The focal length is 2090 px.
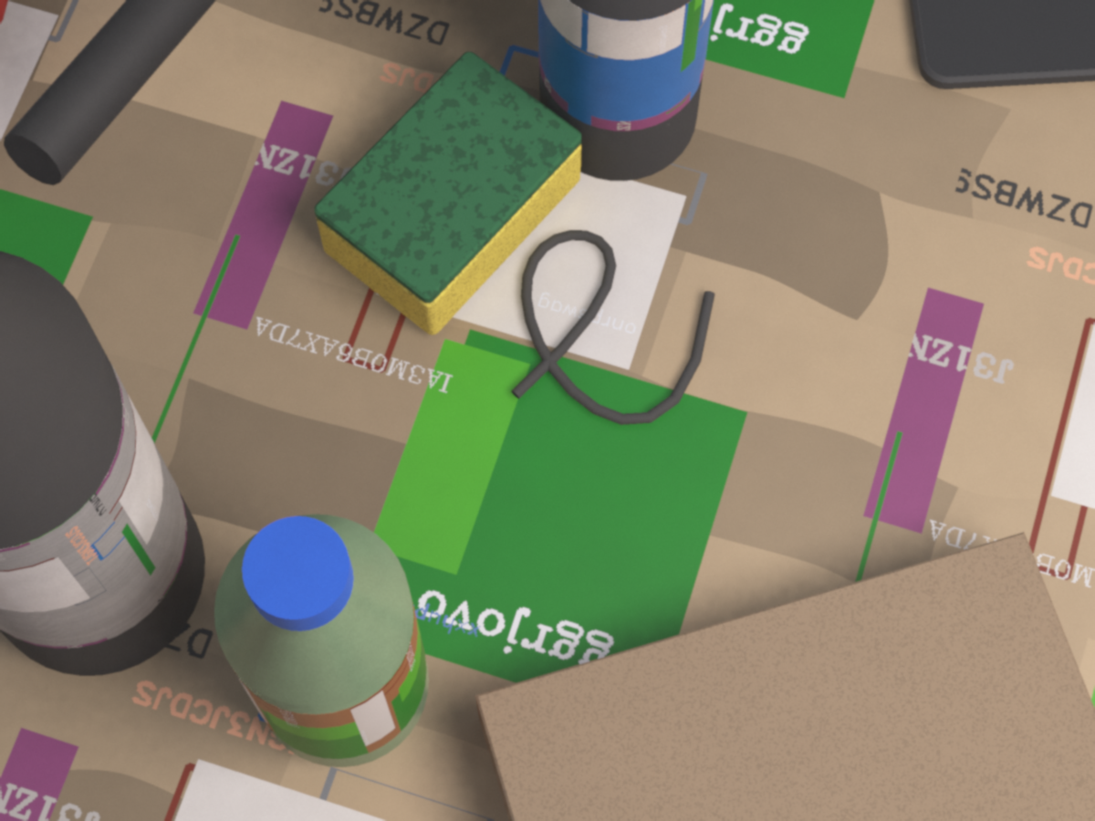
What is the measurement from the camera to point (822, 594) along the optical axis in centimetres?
69.0

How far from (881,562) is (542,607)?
0.120 meters

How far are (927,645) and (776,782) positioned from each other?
0.068m

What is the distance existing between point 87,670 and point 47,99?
0.634 ft

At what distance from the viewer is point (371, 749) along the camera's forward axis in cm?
69.0

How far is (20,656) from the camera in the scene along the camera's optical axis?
28.34 inches

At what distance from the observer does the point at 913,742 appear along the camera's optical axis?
67.3cm

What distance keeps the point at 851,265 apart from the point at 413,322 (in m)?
0.163

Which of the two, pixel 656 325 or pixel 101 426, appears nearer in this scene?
pixel 101 426

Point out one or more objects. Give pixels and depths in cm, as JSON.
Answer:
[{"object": "sponge", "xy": [450, 192], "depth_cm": 74.2}]

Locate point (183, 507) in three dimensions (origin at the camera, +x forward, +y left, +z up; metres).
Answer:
(0.695, 0.121, -0.032)

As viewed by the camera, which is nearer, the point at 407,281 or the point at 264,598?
the point at 264,598

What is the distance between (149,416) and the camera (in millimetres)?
750

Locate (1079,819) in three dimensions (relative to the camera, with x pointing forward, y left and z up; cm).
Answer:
(66.4, -16.9, -13.0)

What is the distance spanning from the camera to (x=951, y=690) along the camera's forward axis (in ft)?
2.228

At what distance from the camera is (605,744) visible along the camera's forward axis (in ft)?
2.208

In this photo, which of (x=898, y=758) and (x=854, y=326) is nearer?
(x=898, y=758)

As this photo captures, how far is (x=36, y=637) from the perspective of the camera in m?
0.668
